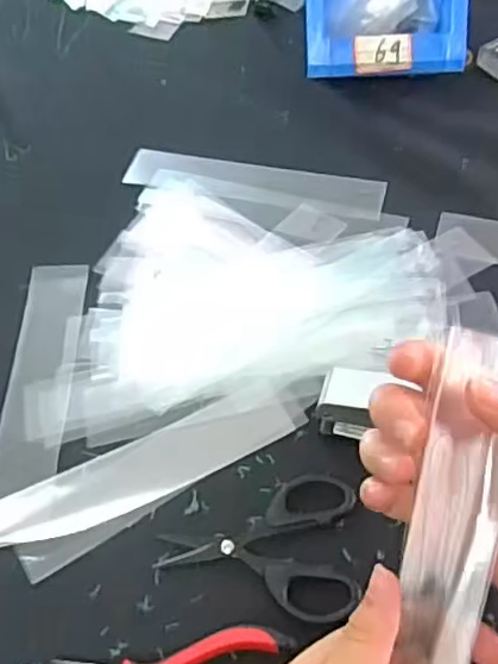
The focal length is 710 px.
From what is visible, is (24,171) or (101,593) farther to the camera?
(24,171)

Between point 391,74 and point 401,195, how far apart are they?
117mm

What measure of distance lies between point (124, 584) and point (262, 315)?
0.191 metres

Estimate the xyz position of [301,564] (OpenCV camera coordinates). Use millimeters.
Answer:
(29, 127, 379)

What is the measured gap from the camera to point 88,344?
1.558 feet

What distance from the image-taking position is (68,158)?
22.69 inches

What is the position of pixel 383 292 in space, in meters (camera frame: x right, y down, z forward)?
(0.090, -0.026, 0.469)

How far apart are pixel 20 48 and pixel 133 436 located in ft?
1.389

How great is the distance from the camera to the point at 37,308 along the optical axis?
0.495m

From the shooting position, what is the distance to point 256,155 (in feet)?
1.878

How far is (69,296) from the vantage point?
0.497 meters

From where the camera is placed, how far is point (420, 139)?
564mm

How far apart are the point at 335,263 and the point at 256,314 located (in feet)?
0.225

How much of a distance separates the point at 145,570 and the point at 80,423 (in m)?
0.105

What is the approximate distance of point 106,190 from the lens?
553mm

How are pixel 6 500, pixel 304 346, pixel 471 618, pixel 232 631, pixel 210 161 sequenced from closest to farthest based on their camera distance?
pixel 471 618, pixel 232 631, pixel 6 500, pixel 304 346, pixel 210 161

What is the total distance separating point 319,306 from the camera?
0.472 meters

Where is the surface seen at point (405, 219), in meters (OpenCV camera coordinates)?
(0.116, -0.082, 0.521)

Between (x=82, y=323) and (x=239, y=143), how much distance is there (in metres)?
0.202

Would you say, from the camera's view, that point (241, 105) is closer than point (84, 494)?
No

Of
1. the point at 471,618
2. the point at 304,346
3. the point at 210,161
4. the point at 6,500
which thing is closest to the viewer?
the point at 471,618

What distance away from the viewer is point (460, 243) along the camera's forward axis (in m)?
0.484

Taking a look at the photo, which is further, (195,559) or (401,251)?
(401,251)
